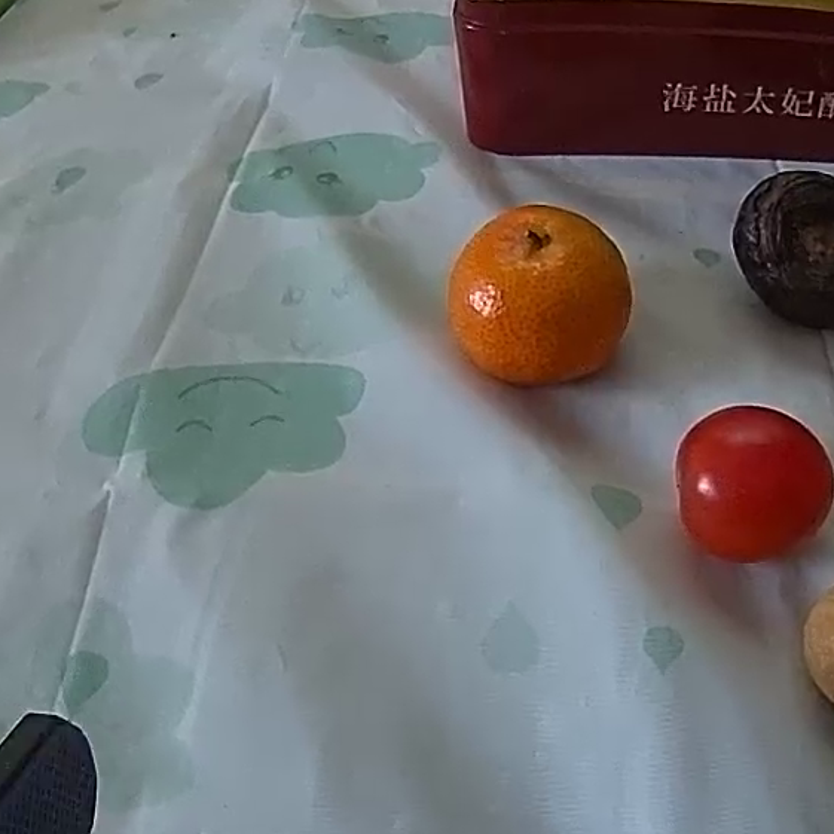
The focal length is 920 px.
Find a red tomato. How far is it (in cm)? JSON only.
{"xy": [751, 472], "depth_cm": 16.3}
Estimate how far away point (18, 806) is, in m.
0.085
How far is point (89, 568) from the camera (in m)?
0.188
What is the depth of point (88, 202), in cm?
27.3
